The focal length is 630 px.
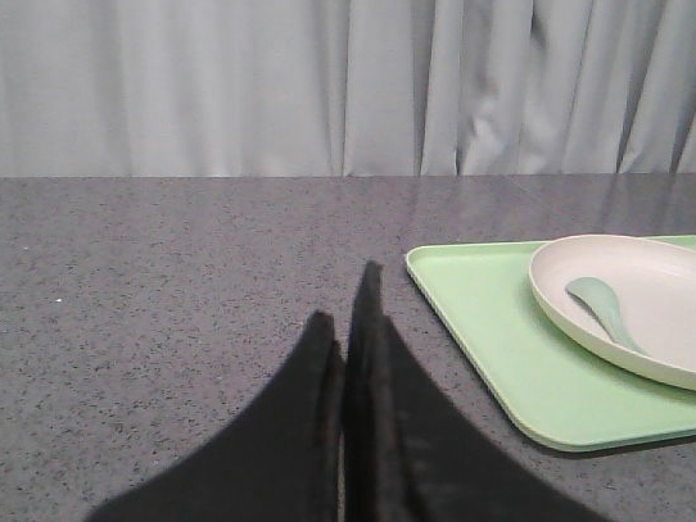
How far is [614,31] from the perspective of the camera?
82.4 centimetres

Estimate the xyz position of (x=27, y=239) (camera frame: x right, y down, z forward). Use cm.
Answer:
(-29.7, -2.1, 59.2)

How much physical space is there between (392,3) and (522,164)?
1.013ft

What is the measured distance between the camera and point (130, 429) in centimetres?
38.4

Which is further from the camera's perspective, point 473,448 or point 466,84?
point 466,84

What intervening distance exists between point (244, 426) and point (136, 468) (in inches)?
12.33

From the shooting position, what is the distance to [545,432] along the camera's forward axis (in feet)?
1.313

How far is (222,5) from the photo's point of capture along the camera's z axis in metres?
0.695

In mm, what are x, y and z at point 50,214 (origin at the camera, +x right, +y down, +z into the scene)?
(-301, -47, 645)

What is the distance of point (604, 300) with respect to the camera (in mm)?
532

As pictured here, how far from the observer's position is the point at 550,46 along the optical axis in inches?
32.31

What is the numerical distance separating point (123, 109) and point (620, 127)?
680 mm

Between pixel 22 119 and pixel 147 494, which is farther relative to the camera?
pixel 22 119

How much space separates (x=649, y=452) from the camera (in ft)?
1.313

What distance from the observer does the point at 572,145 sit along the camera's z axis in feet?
2.942

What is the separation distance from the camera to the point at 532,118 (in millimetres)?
866

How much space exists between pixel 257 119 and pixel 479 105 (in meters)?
0.303

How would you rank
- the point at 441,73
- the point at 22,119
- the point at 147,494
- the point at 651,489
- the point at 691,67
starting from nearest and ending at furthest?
the point at 147,494
the point at 651,489
the point at 22,119
the point at 441,73
the point at 691,67

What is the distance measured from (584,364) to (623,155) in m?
0.579

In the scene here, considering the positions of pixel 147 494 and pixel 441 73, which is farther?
pixel 441 73

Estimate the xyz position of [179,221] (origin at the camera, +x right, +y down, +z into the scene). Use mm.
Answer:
(-175, -42, 654)

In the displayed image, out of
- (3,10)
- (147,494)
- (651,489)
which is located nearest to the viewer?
(147,494)

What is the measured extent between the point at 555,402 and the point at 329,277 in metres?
0.223
